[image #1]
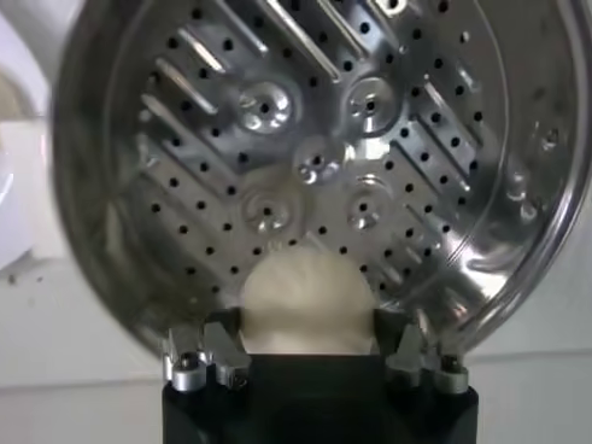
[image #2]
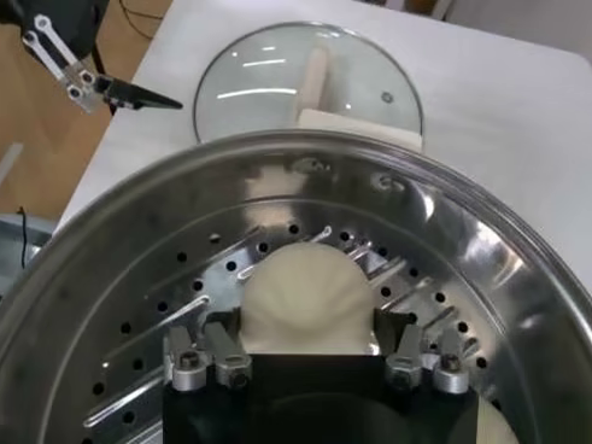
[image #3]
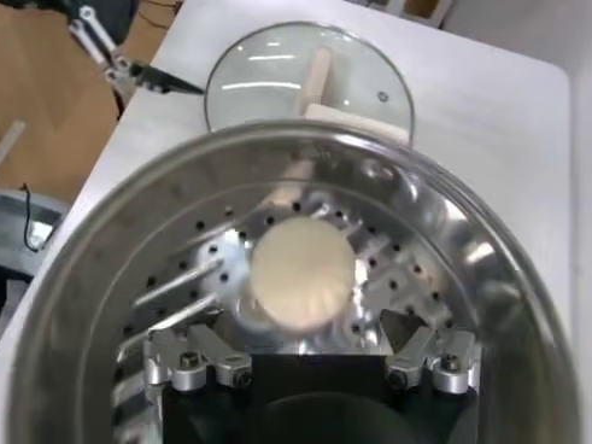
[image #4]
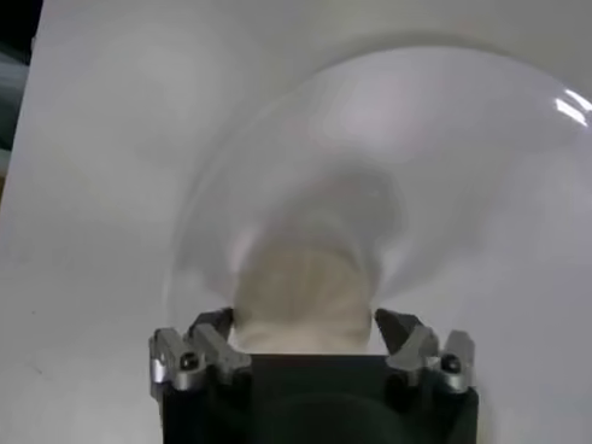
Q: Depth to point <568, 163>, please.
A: Around 24.7cm.
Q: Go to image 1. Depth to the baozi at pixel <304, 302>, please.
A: That's 22.7cm.
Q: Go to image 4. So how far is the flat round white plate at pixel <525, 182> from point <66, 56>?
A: approx 30.3cm
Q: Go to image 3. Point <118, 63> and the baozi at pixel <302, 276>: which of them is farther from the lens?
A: It would be point <118, 63>.
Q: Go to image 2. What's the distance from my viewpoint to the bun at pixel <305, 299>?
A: Close to 21.6cm.
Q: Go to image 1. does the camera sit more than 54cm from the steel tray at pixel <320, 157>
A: nope
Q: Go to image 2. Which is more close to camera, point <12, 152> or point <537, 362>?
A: Point <537, 362>, it seems.
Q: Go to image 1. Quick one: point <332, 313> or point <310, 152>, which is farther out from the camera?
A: It's point <310, 152>.
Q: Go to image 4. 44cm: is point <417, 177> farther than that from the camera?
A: nope
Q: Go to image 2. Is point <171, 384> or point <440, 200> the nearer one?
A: Point <171, 384> sits closer.
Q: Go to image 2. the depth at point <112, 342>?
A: Close to 23.8cm.
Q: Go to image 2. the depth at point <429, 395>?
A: Looks like 13.9cm.
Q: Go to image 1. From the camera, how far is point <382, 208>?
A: Approximately 29.3cm.
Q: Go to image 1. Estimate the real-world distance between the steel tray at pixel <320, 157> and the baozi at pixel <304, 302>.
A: Straight line: 10.1cm.
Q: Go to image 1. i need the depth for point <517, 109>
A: 25.8cm.
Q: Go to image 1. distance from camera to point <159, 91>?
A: Approximately 24.2cm.
